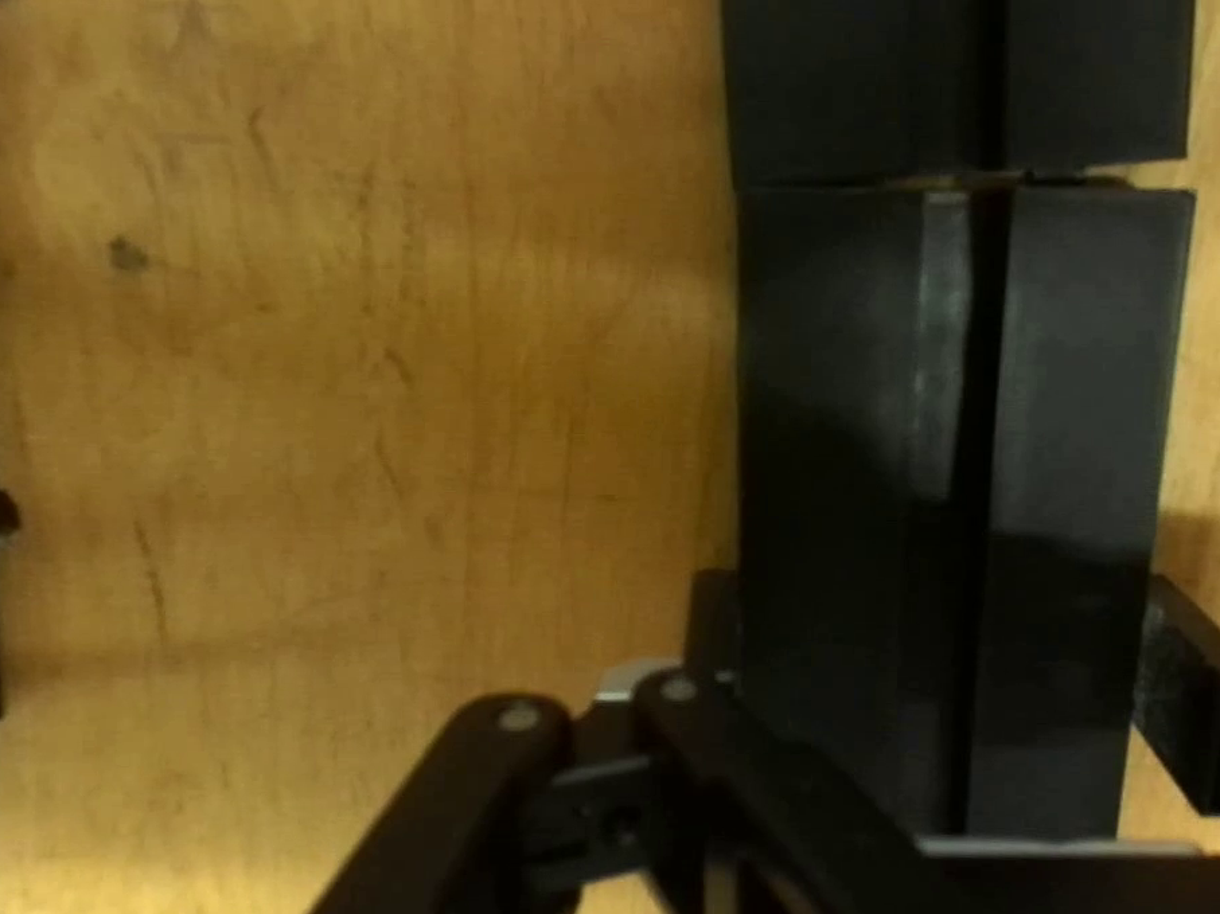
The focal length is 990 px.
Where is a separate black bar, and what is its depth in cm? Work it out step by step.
Location: (1096, 237)
Edge pixels: (992, 504), (1154, 521)
Span in pixels = √((1154 − 992)² + (521 − 504)²) = 163 px
Actual span ≈ 2.4 cm
Distance from the camera = focal length × actual span ÷ span in pixels = 990 × 2.4 ÷ 163 = 14.6 cm
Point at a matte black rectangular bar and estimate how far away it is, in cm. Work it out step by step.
Location: (862, 499)
Edge pixels: (741, 497), (981, 514)
Span in pixels = √((981 − 741)² + (514 − 497)²) = 241 px
Actual span ≈ 3.7 cm
Distance from the camera = focal length × actual span ÷ span in pixels = 990 × 3.7 ÷ 241 = 15.2 cm
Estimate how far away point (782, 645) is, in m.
0.149
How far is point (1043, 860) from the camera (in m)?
0.095
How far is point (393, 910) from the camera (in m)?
0.084
